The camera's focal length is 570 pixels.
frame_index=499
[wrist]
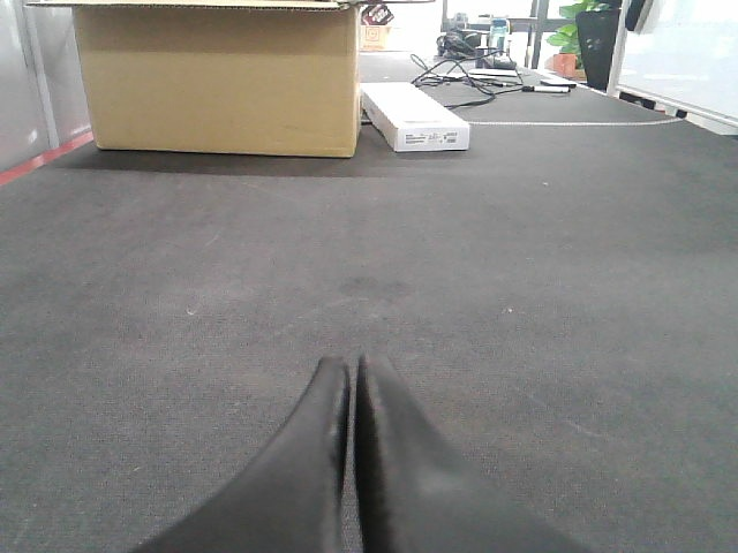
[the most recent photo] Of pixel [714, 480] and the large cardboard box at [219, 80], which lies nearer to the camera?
pixel [714, 480]
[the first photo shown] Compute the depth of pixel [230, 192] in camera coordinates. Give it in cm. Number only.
81.1
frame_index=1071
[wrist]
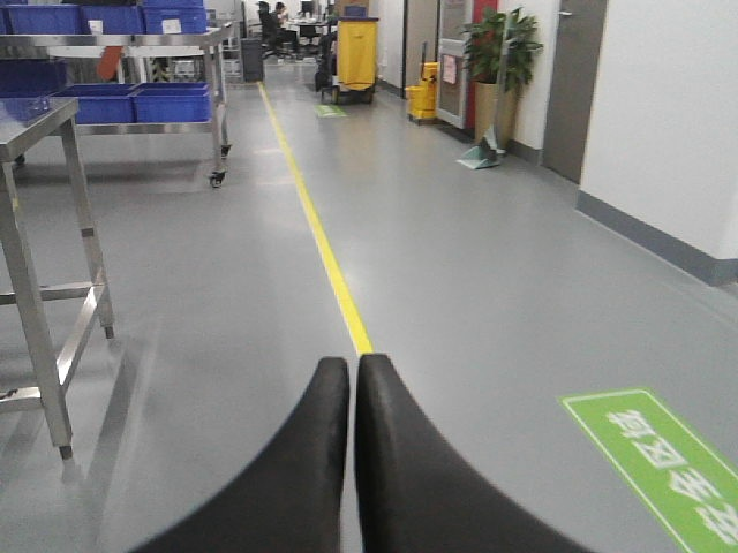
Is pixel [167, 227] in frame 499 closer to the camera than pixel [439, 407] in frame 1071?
yes
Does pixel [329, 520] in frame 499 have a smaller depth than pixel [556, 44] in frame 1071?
yes
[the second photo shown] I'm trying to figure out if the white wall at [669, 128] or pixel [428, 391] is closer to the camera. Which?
pixel [428, 391]
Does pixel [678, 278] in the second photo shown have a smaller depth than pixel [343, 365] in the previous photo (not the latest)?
no
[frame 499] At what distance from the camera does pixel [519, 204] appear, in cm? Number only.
73.5
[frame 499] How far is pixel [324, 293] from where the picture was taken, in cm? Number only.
46.6
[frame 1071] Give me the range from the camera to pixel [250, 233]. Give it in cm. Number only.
283.2
